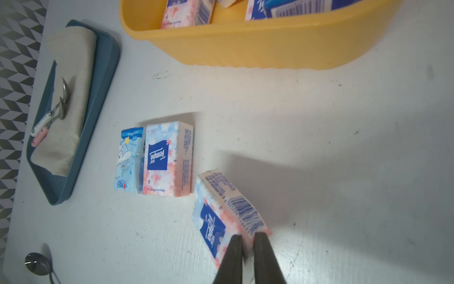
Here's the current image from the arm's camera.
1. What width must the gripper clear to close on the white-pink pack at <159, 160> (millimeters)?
About 53 mm, judging by the image.
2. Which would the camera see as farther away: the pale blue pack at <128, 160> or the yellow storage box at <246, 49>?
The pale blue pack is the farther one.
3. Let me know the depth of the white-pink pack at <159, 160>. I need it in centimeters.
That's 16.6 cm.
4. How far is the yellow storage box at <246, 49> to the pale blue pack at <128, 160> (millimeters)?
That's roughly 168 mm.
